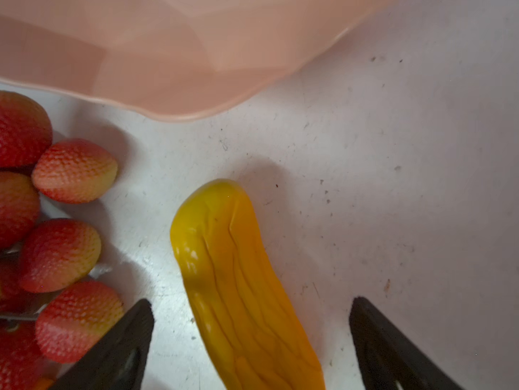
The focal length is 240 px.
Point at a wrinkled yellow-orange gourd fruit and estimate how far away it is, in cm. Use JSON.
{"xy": [260, 351], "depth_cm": 10.8}
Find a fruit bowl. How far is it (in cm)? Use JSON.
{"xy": [160, 38], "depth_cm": 14.3}
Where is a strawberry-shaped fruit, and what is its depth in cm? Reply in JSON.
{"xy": [76, 319], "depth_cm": 12.0}
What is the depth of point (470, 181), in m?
0.133
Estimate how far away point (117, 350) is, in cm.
7.0
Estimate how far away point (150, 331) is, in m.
0.095
